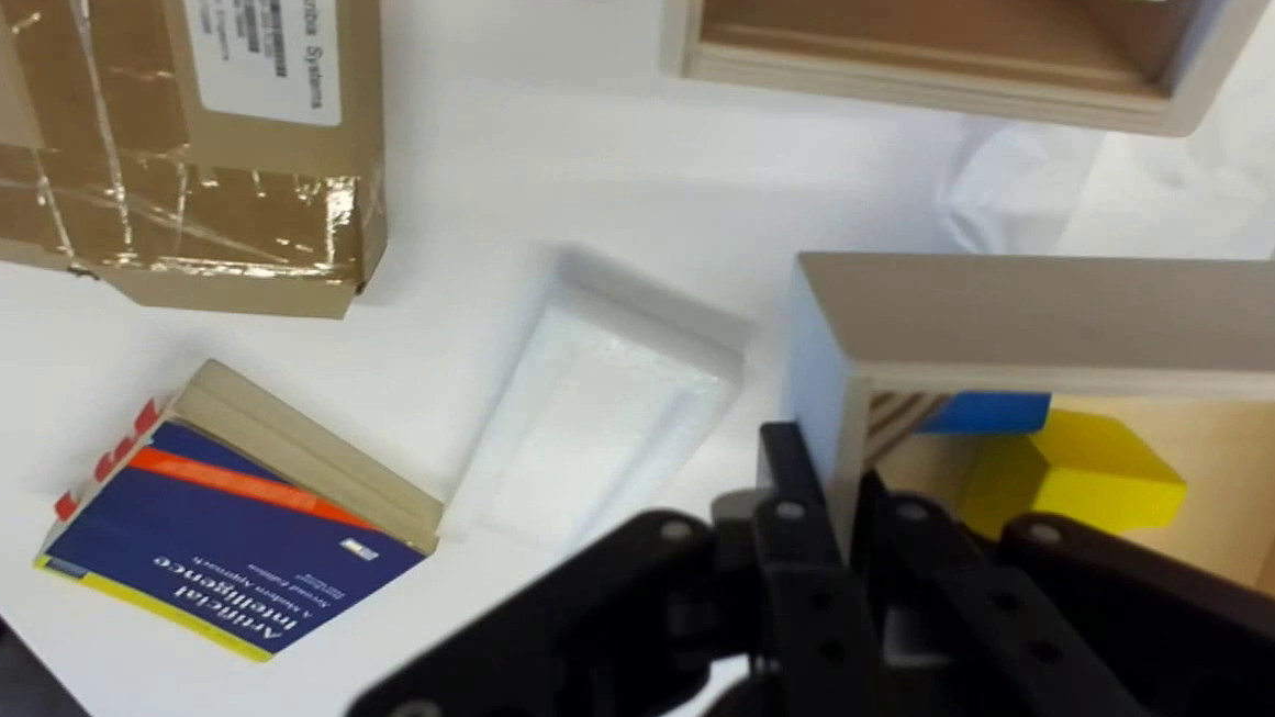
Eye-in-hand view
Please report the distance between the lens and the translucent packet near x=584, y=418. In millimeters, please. 478 mm from the camera.
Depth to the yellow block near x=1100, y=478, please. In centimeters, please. About 16.8 cm from the camera.
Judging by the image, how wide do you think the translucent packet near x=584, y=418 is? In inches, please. Something like 4.6 in.
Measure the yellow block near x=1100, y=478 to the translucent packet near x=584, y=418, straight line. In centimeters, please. Best guess: 33.9 cm.
